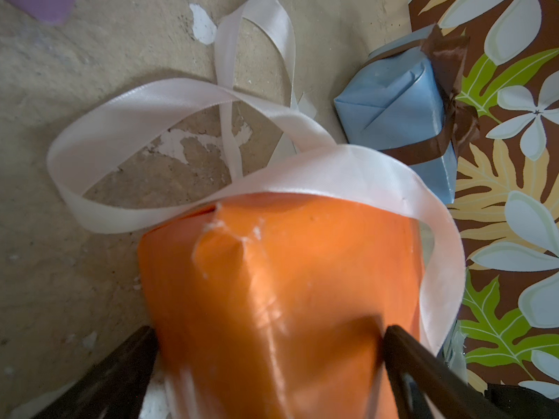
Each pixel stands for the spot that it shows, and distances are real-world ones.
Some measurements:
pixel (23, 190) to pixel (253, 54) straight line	15 centimetres
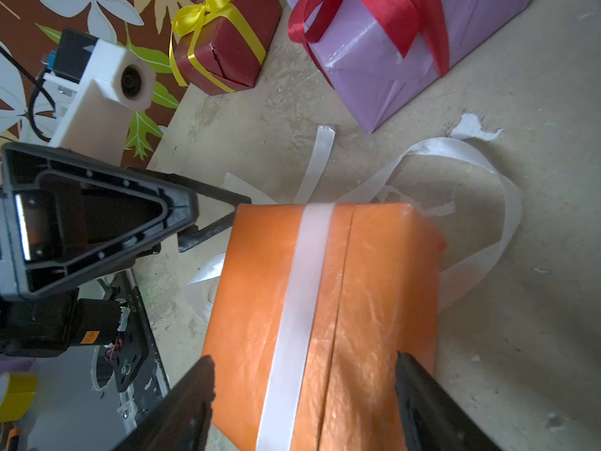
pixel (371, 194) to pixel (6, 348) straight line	43 centimetres
